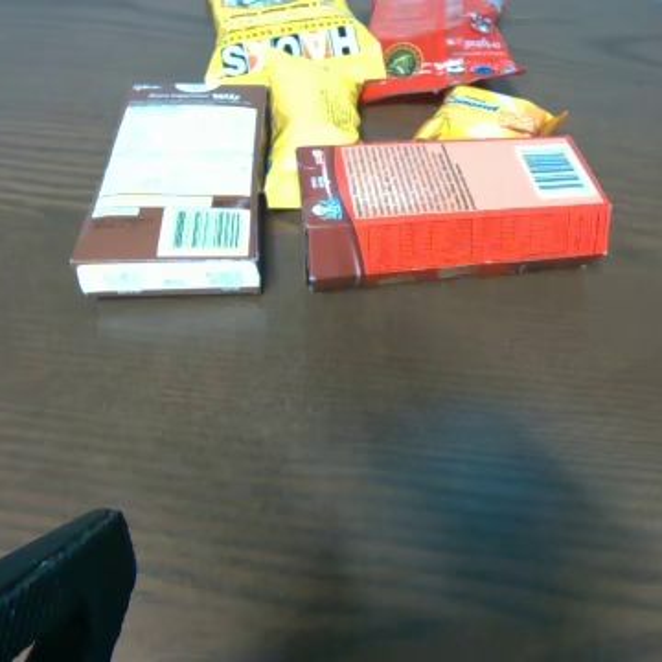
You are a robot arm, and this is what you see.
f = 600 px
Question: Is the small yellow packet seen at 313,89 less than 60cm from where the fingers end?
Answer: yep

